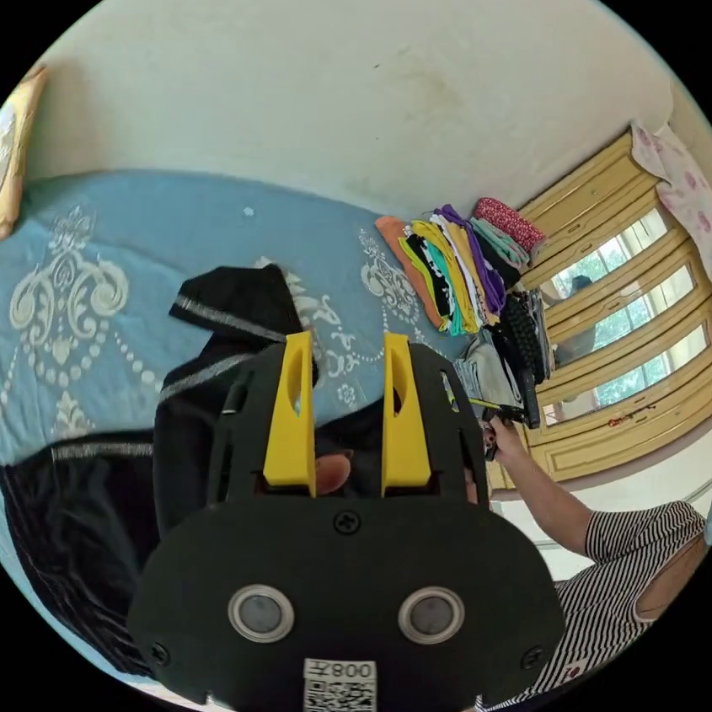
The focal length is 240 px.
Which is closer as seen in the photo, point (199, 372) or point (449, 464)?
point (449, 464)

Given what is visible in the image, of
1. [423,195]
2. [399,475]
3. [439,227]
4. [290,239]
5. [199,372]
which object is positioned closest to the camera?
[399,475]

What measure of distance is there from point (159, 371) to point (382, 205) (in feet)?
2.978

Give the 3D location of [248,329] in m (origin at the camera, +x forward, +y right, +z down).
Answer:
(0.345, -0.166, -0.041)

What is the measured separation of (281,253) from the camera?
46.7 cm

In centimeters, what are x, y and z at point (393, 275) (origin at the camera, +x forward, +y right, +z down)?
(72.3, 12.2, -25.5)

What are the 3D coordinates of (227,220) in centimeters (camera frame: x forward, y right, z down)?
(40.3, -27.0, -28.3)

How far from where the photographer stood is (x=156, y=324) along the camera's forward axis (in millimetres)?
274

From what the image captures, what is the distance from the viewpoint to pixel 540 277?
1.155 m

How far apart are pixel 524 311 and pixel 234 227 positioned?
3.633 feet

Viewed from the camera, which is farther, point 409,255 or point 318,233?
point 409,255

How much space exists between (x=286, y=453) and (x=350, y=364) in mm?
414

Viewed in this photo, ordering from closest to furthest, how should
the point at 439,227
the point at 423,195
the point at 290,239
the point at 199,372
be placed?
the point at 199,372
the point at 290,239
the point at 439,227
the point at 423,195

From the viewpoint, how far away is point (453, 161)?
2.252 feet

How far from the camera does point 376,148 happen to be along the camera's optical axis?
0.551m

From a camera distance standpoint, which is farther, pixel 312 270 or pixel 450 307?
pixel 450 307

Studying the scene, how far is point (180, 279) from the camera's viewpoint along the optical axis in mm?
315

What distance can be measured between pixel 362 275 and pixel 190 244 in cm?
42.6

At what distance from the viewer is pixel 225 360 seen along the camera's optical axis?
0.295m

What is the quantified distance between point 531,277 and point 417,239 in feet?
3.315

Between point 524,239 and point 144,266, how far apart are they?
4.260 feet

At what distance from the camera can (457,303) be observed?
0.670 m

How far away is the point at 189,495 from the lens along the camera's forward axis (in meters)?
0.219
